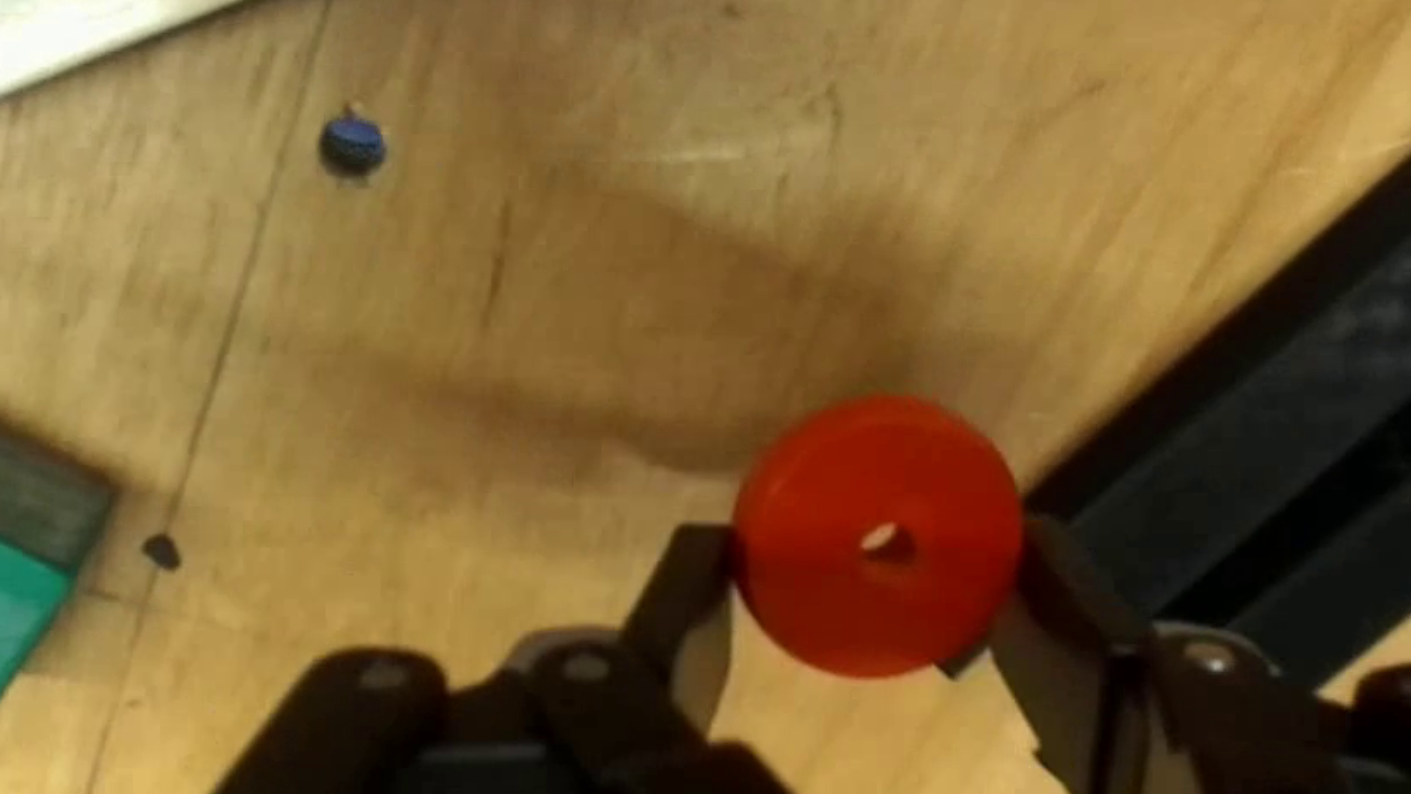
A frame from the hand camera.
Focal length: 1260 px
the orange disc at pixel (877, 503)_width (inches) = 1.4
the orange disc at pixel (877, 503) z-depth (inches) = 6.1
